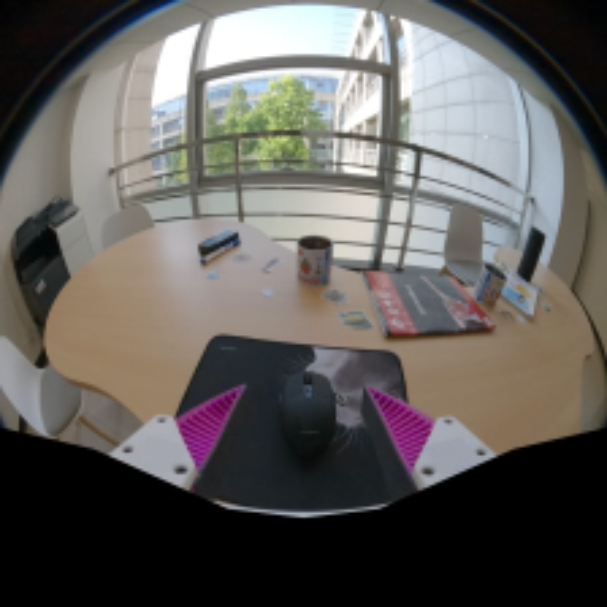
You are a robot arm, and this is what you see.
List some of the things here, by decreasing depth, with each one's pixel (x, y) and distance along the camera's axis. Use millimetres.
1. white chair: [464, 226]; 1208 mm
2. white chair: [128, 220]; 1026 mm
3. small sticker: [337, 296]; 472 mm
4. mug: [315, 256]; 454 mm
5. red and black book: [410, 302]; 451 mm
6. mug: [491, 280]; 422 mm
7. small sticker: [348, 318]; 420 mm
8. black computer mouse: [307, 405]; 243 mm
9. black mouse pad: [253, 467]; 212 mm

